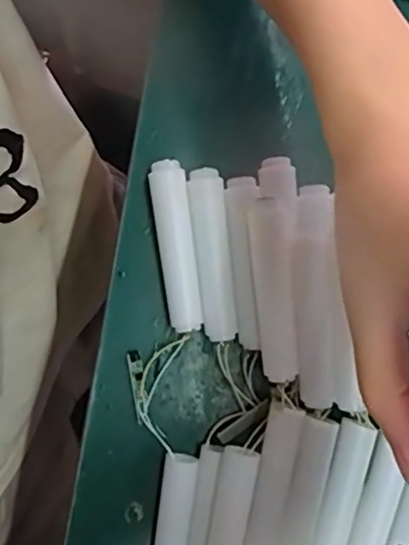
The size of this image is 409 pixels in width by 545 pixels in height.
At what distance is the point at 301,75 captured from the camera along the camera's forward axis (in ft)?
1.165

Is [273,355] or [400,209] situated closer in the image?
[400,209]

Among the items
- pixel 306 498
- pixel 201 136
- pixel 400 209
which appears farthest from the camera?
pixel 201 136

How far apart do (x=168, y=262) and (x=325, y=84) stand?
136 mm

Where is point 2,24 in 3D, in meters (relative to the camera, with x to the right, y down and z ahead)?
(-0.099, -0.121, 0.285)

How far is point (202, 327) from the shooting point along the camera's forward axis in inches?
12.95

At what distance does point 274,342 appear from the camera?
0.318 m

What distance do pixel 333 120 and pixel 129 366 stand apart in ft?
0.555

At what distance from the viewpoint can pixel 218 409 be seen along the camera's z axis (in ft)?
1.108

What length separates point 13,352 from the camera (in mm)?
460

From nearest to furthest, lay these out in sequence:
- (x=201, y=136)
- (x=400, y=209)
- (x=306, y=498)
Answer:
1. (x=400, y=209)
2. (x=306, y=498)
3. (x=201, y=136)

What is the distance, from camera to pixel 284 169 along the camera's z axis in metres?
0.335

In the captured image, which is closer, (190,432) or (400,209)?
(400,209)

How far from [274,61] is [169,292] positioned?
0.484 ft

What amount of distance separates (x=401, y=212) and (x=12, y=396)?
15.22 inches

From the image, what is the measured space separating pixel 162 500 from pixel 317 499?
7.5cm

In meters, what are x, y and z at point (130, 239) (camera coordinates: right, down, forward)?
(-0.041, -0.018, 0.336)

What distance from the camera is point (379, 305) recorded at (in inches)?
7.90

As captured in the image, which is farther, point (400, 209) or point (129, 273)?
point (129, 273)

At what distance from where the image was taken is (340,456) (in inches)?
12.36

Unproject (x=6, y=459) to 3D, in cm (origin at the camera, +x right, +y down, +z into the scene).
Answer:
(-16.5, 15.5, 52.4)

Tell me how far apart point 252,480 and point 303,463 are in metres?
0.026

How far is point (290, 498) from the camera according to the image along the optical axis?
30.9 centimetres
